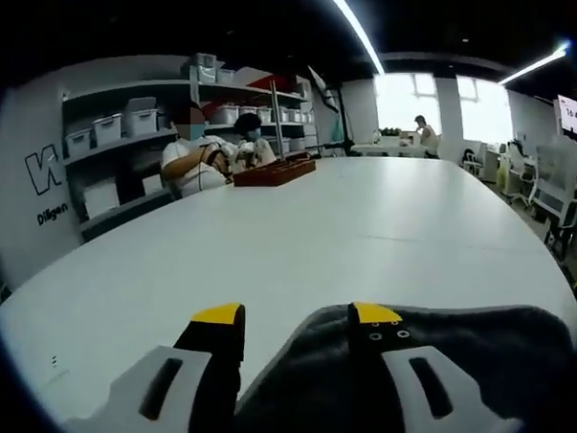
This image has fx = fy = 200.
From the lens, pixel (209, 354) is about 6.2 cm away.
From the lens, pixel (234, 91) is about 241.8 cm away.
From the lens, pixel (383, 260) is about 24.3 cm away.
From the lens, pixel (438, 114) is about 367.6 cm away.
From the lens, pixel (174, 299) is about 21.8 cm away.
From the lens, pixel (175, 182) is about 108.9 cm away.
